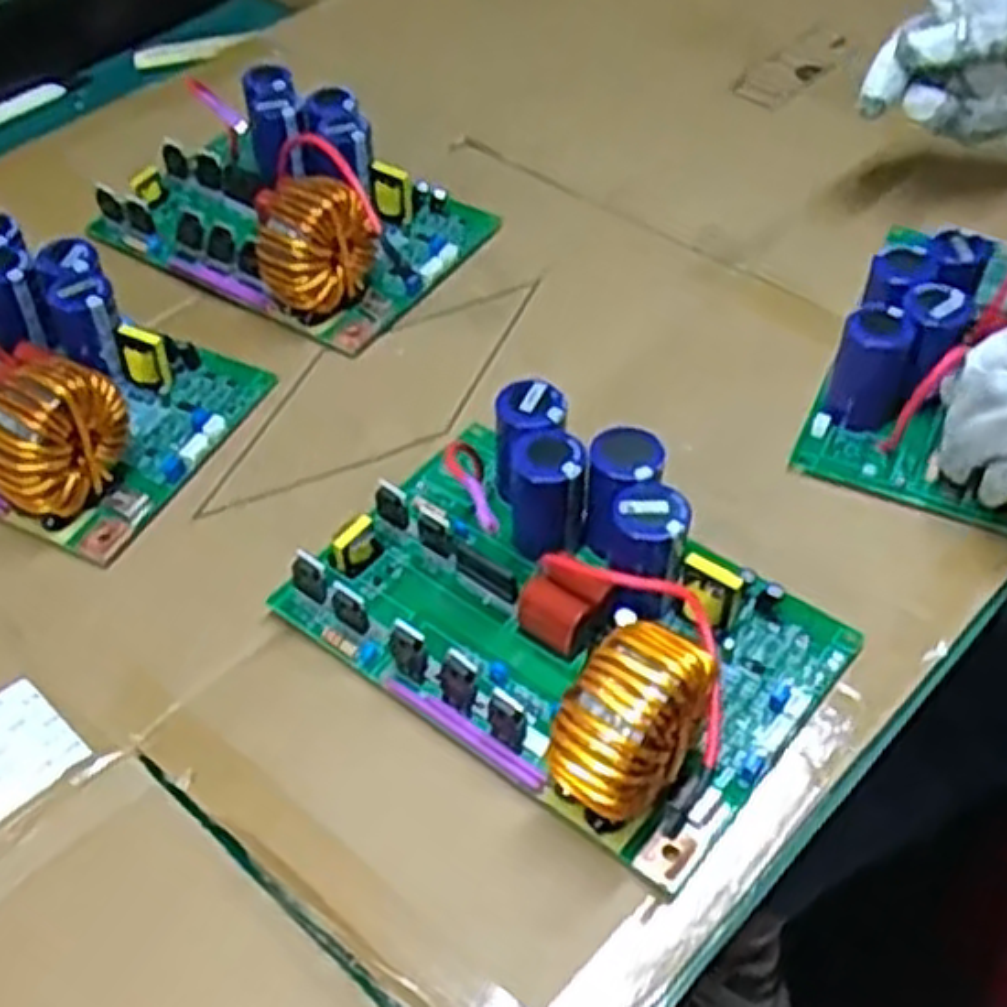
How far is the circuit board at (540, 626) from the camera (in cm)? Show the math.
Edge pixels: (378, 482), (774, 765)
Physical size ≈ 18.9 cm
Size in the image = sqrt((774 - 378)^2 + (765 - 482)^2) = 487 px
Focal length ≈ 1200 px
Depth = focal length * physical size / size in the image = 1200 * 18.9 / 487 = 46.6 cm
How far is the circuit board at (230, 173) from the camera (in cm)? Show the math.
Edge pixels: (89, 235), (498, 220)
Physical size ≈ 22.7 cm
Size in the image = sqrt((498 - 89)^2 + (235 - 220)^2) = 409 px
Depth = focal length * physical size / size in the image = 1200 * 22.7 / 409 = 66.6 cm
